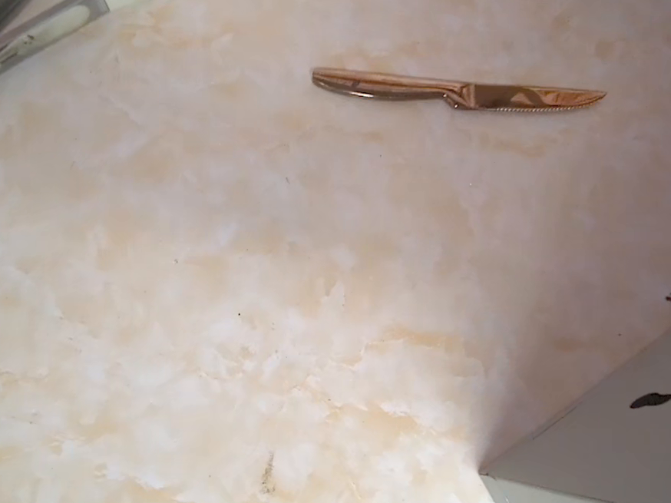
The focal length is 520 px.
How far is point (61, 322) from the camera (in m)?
0.31
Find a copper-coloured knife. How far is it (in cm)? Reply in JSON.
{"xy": [474, 96], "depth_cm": 36.6}
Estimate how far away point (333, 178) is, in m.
0.35
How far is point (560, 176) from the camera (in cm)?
36.3
